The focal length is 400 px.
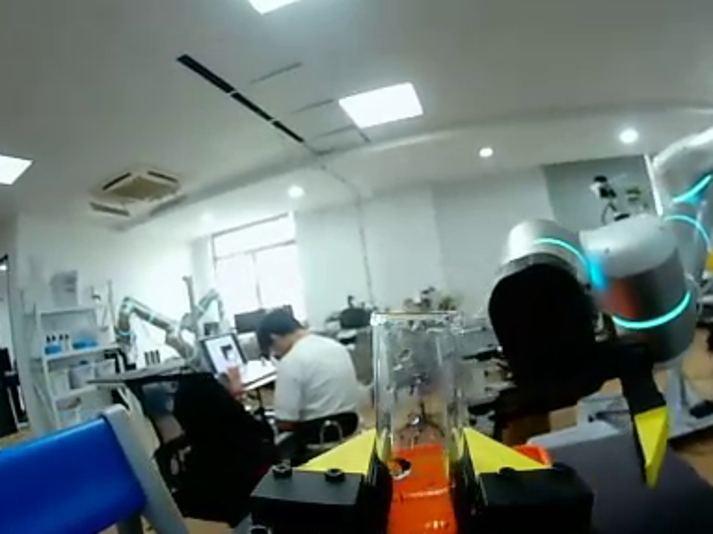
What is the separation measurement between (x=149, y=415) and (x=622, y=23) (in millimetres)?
3392

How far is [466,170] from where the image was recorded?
4.858 meters

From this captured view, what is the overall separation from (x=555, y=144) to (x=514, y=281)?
15.260ft

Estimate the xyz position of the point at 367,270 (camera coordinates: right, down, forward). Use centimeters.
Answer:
(14.7, 5.0, 521.2)

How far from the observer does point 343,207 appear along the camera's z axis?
535.3cm

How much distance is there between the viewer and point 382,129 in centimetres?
360.3

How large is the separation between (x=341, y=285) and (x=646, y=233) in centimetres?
496.6

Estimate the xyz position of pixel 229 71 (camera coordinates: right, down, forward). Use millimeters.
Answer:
(-867, -1269, 2277)

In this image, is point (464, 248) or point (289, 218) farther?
point (289, 218)

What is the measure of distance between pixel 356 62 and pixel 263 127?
43.32 inches

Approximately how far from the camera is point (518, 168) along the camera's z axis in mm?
4891

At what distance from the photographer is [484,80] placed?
280.8 cm

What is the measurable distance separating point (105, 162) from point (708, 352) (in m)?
5.953

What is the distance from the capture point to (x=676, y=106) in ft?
9.621

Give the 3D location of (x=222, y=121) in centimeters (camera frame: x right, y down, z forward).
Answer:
(-110.7, -116.0, 291.6)

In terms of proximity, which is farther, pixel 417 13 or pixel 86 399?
pixel 86 399

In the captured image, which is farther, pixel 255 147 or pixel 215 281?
pixel 215 281

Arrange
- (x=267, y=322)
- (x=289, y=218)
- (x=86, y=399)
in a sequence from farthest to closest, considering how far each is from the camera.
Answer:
(x=289, y=218) → (x=86, y=399) → (x=267, y=322)

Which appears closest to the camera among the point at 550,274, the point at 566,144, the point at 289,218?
the point at 550,274

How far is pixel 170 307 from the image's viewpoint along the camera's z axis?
5.296 metres

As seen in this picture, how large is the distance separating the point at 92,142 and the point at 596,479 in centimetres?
357.9

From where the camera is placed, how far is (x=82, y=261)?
4065 mm

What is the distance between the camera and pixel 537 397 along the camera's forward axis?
0.241m
